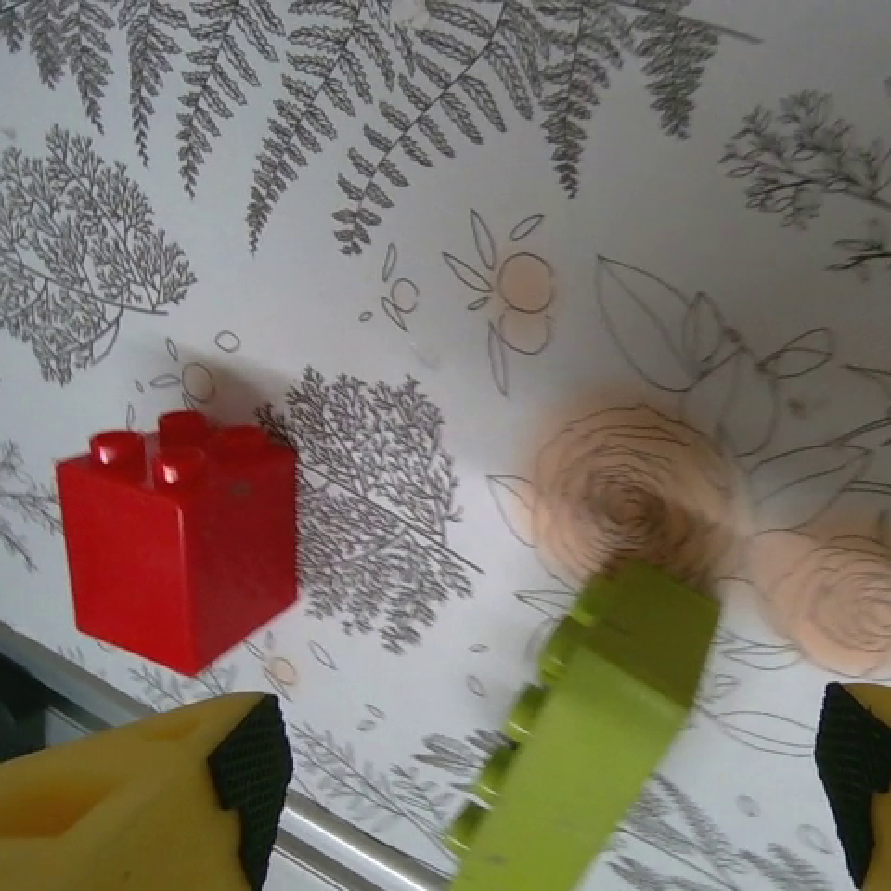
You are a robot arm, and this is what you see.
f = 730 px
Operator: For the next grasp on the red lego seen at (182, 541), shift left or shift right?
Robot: Left.
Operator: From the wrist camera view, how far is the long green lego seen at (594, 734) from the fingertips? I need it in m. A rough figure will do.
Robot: Roughly 0.02 m.
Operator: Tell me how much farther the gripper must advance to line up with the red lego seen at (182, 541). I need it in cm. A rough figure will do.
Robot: Roughly 4 cm.
